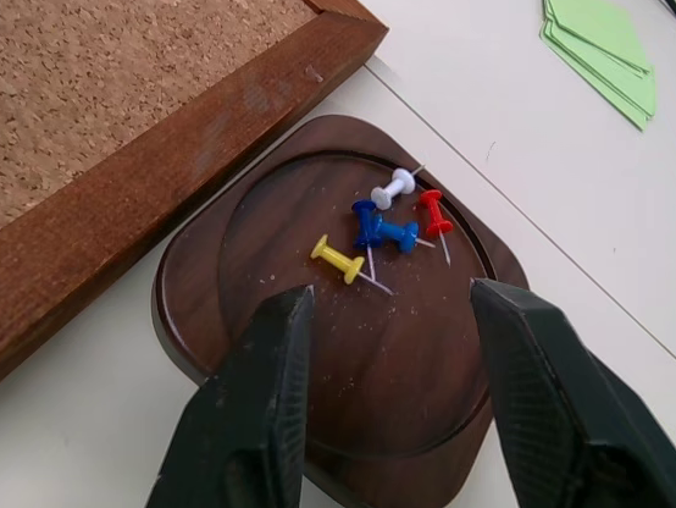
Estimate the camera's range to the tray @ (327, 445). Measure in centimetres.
Close to 11 cm.
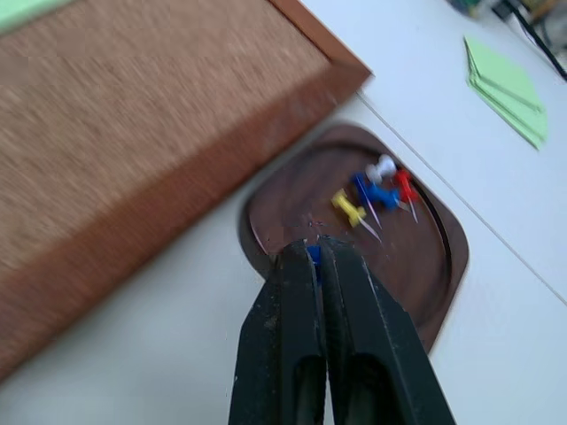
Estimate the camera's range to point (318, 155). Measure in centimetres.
Close to 15 cm.
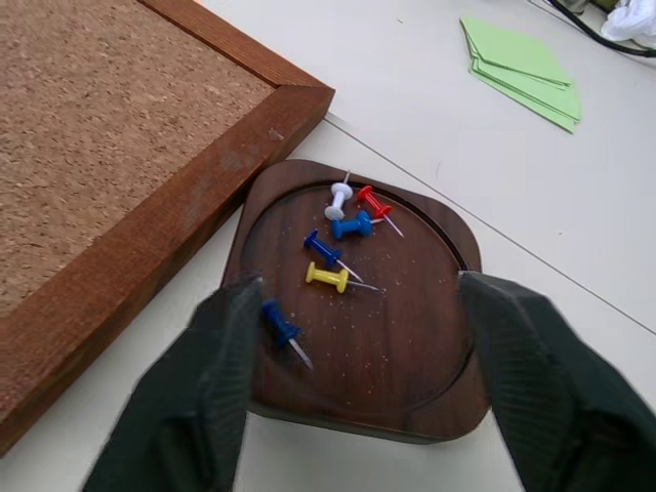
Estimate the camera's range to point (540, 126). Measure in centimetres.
Close to 26 cm.
